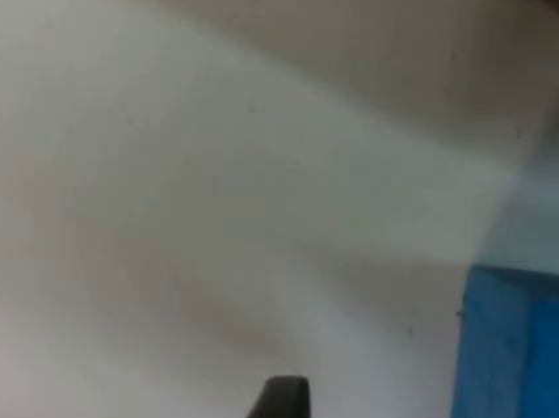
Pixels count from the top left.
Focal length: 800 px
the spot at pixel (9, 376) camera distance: 6 inches
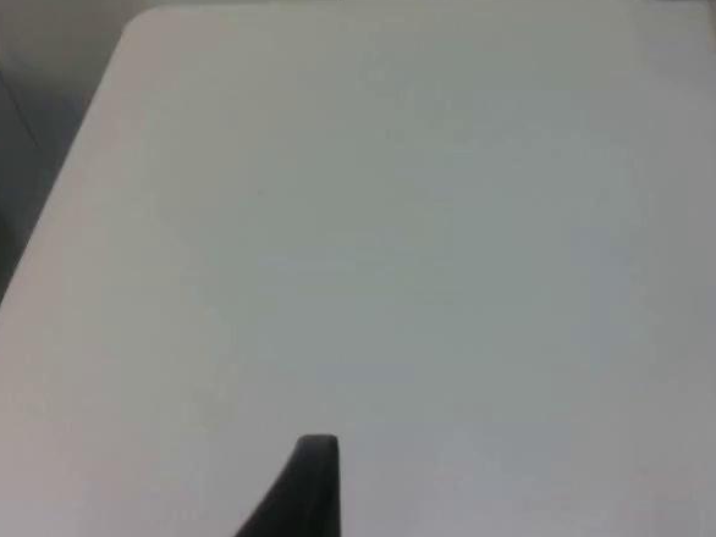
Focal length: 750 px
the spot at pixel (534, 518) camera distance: 16 inches
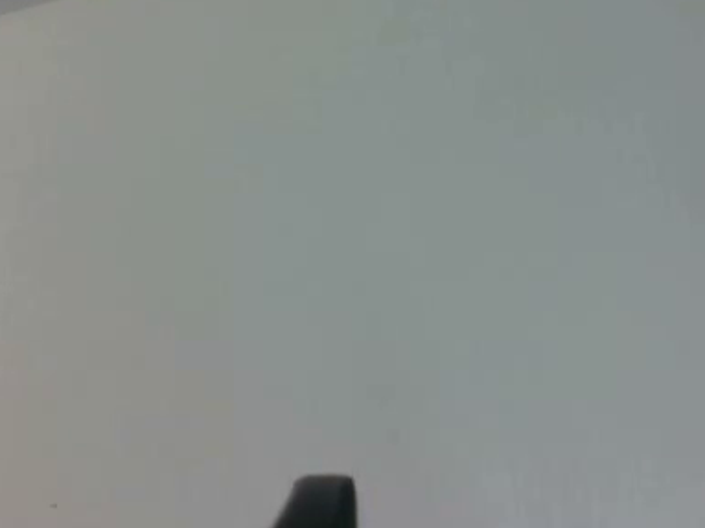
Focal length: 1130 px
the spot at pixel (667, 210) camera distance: 19 inches
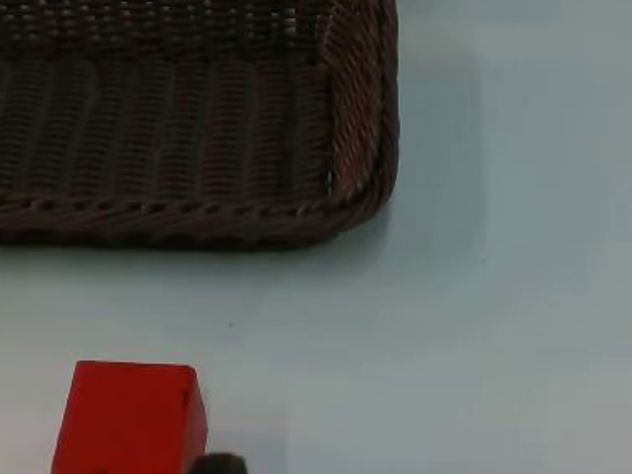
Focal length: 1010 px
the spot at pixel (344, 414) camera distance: 17 inches
